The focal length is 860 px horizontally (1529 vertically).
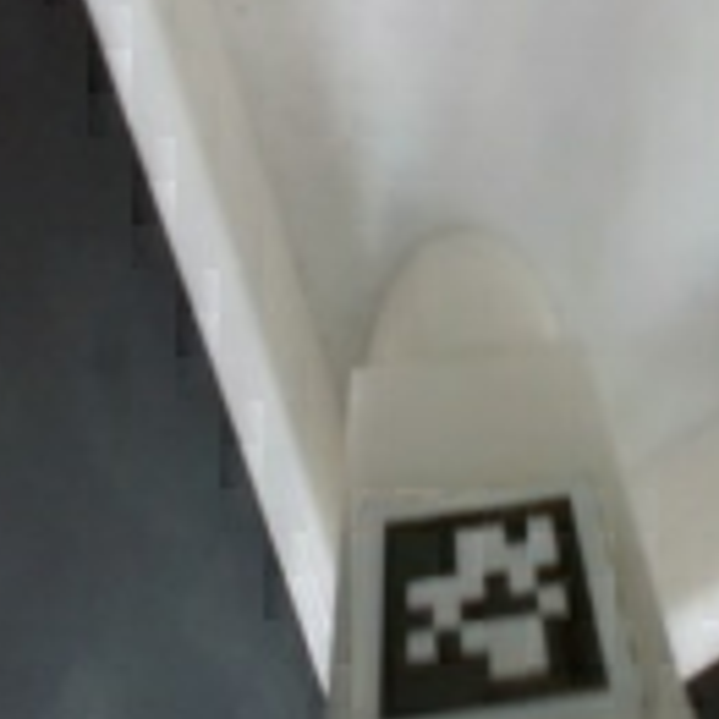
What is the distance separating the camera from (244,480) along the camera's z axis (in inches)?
5.94

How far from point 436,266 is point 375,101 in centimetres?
1.7

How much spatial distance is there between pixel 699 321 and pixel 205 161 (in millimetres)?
72

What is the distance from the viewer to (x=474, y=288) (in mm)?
127

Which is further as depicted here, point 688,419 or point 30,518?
point 30,518

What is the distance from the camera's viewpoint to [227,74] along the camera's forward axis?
0.125 meters

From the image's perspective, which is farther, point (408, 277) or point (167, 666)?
point (167, 666)

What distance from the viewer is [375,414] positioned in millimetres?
97

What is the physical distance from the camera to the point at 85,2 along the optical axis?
13.5 centimetres

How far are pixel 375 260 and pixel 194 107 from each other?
0.034 metres

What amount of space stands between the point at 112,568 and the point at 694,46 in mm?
108

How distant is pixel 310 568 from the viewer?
11.6 cm

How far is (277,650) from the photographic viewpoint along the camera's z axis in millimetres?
158

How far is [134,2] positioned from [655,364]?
0.255ft

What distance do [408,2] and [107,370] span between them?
60 millimetres

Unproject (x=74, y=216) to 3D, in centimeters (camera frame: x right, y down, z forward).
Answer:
(-4.4, -1.3, 14.2)

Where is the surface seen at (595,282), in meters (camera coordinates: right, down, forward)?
(0.036, -0.007, 0.129)

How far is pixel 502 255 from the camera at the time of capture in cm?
13.2

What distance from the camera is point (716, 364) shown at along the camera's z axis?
0.127 meters

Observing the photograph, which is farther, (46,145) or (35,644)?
(35,644)

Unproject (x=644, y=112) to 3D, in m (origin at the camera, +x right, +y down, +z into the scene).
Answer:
(0.044, -0.022, 0.132)
